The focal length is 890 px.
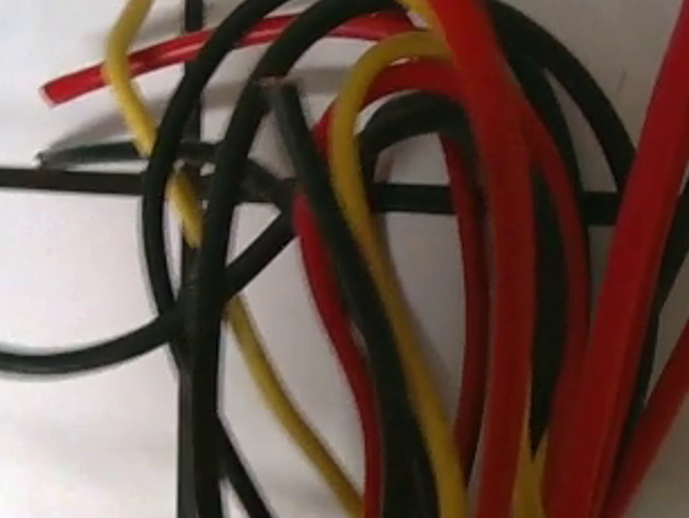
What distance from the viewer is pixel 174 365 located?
137 millimetres

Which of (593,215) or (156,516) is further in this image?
(156,516)

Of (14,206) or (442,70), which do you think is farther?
(14,206)

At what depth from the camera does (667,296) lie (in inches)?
4.01

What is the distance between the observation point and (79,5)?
14.2cm

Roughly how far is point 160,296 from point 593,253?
6.2 centimetres

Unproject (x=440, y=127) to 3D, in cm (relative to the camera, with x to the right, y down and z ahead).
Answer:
(1.2, -1.6, 10.8)

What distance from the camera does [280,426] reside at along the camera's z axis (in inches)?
5.10

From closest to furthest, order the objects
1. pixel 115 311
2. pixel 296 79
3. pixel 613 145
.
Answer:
pixel 613 145, pixel 296 79, pixel 115 311

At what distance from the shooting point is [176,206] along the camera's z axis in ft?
0.43

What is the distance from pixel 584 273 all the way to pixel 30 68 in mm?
98

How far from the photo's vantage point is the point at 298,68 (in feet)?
0.40

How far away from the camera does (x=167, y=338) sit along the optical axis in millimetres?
133

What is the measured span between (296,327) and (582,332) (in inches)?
1.73

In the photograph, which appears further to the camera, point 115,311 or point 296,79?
point 115,311

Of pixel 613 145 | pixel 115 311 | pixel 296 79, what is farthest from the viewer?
pixel 115 311

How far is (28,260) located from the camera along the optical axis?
152mm

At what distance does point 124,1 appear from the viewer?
0.14 metres

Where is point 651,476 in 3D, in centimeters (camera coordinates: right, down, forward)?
(3.7, 2.6, 10.4)

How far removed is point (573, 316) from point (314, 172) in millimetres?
35

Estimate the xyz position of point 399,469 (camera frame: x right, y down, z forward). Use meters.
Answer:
(0.006, 0.023, 0.095)

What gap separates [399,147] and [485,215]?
0.051 feet

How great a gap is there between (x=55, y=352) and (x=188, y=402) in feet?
0.10
